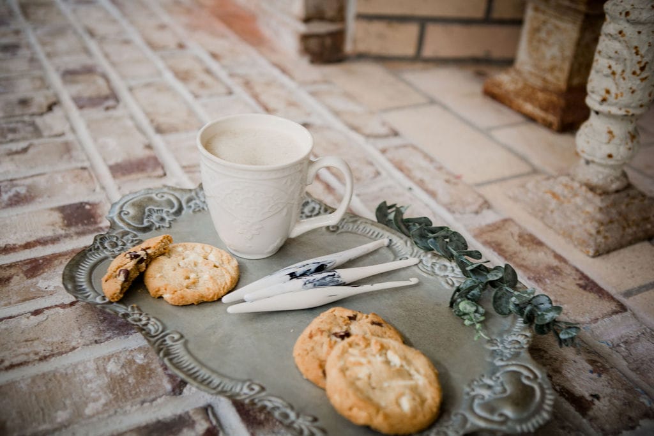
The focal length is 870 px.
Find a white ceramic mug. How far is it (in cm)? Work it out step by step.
Position in the image: (261, 182)
Opposite edges: (232, 116), (287, 238)
Apparent size = sqrt((287 - 232)^2 + (238 - 116)^2) = 134 px
True size: about 10.8 cm
Depth = focal length * true size / apparent size = 870 * 10.8 / 134 = 70.1 cm
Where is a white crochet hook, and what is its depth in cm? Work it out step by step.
Position in the image: (311, 297)
Opposite edges: (227, 311), (418, 279)
Apparent size = sqrt((418 - 227)^2 + (311 - 279)^2) = 194 px
True size: about 14.8 cm
Depth = focal length * true size / apparent size = 870 * 14.8 / 194 = 66.4 cm
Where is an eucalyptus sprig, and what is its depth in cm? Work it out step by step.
Position in the image: (481, 279)
Opposite edges: (377, 207), (571, 345)
Apparent size = sqrt((571 - 377)^2 + (345 - 207)^2) = 238 px
True size: about 18.8 cm
Depth = focal length * true size / apparent size = 870 * 18.8 / 238 = 68.7 cm
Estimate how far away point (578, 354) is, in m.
0.742
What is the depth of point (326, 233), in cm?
76.7
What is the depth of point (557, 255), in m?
0.904
